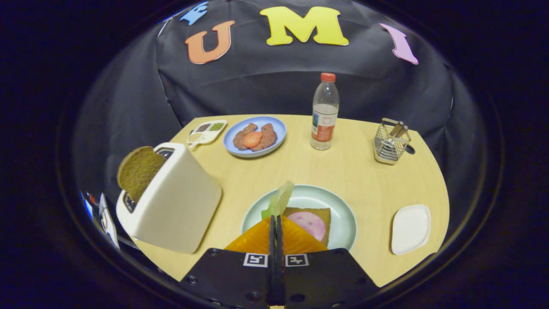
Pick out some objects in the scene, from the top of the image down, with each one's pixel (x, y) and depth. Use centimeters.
clear plastic bottle: [326, 100]; 26.6 cm
blue plate: [279, 128]; 45.5 cm
white divided sauce dish: [211, 129]; 50.2 cm
brown cooked meat: [269, 137]; 42.2 cm
brown cooked meat: [238, 140]; 42.7 cm
metal wire basket: [388, 148]; 27.9 cm
pink ham slice: [311, 222]; 19.7 cm
light green plate: [343, 228]; 19.9 cm

